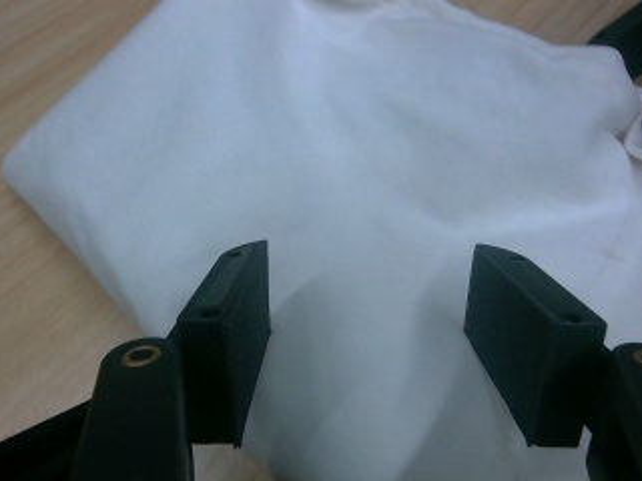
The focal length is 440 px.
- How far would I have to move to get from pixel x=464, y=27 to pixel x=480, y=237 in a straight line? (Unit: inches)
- 3.7 inches
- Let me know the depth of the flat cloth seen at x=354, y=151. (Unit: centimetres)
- 15.3 centimetres
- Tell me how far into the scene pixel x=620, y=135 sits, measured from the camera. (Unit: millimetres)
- 140 millimetres
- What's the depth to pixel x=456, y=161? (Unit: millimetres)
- 143 millimetres
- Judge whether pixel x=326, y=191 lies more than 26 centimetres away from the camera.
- nope
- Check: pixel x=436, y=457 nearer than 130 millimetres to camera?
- yep
